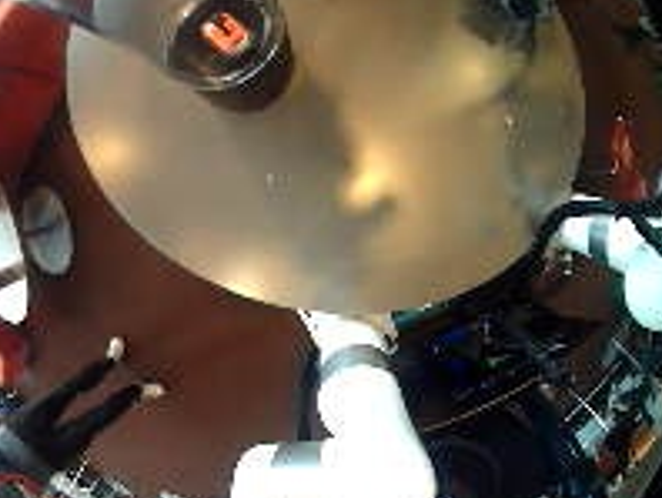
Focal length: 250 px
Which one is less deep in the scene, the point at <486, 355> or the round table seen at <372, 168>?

The round table seen at <372, 168> is in front.

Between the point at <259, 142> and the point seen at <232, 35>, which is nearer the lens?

The closer one is the point seen at <232, 35>.

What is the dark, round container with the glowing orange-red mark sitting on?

It appears to be sitting on the shiny, rounded tabletop.

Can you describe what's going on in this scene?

The camera looks down on a shiny, rounded tabletop above a reddish-brown floor, with white robot arm parts near it. A dark two-fingered gripper with pale tips reaches in from the lower left, and there is a dark jumble of equipment and cables at the lower right.

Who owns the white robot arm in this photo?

The photo doesn't show who owns the robot arm, so I can't tell.

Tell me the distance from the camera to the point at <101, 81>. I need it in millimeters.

220 mm.

